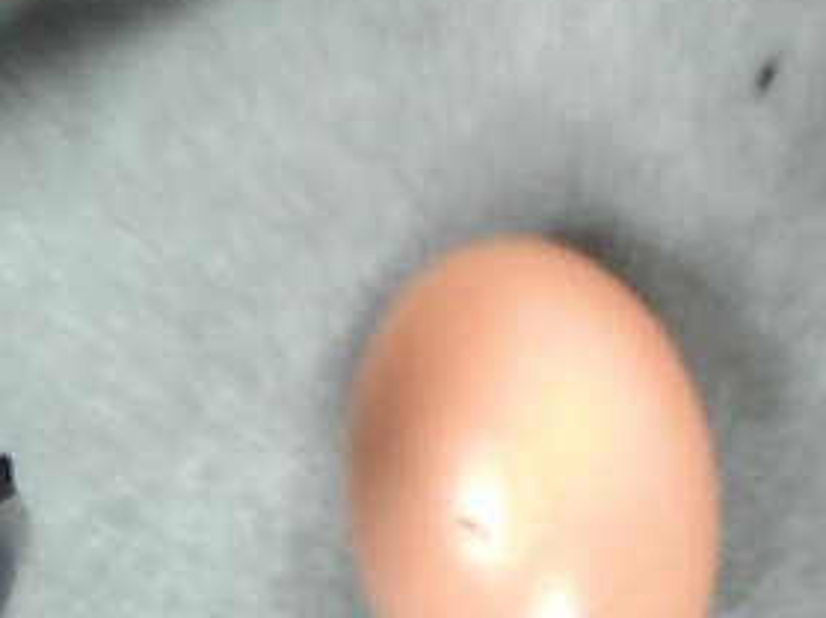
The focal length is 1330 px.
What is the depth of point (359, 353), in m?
0.184
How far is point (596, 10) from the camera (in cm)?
18.8
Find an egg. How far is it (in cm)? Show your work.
Pixel: (534, 489)
Endpoints: (348, 508), (718, 488)
Size in pixels = √((718 - 348)² + (508 - 488)²) = 371 px
True size ≈ 4.4 cm
Depth = focal length · true size / size in pixels = 1330 · 4.4 / 371 = 15.8 cm
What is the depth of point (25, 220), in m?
0.188
